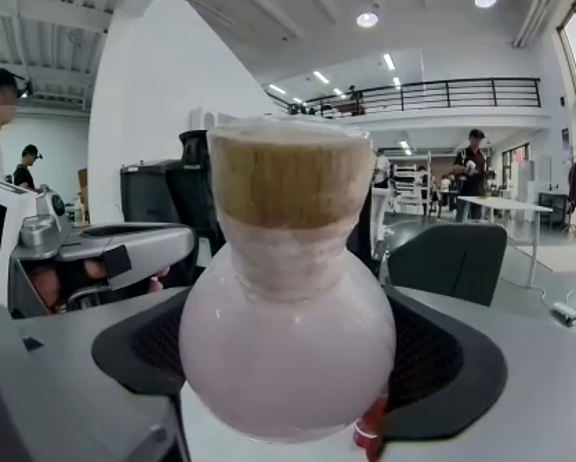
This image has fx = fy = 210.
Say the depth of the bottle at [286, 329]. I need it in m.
Its depth is about 0.07 m.
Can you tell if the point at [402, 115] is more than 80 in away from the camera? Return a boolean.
true
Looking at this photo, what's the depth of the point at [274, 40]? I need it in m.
Depth: 4.03 m.
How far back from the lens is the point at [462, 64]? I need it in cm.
The point at [462, 64] sits about 275 cm away.
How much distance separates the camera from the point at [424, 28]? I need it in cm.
It's 265 cm away.
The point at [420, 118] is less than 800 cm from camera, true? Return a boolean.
true
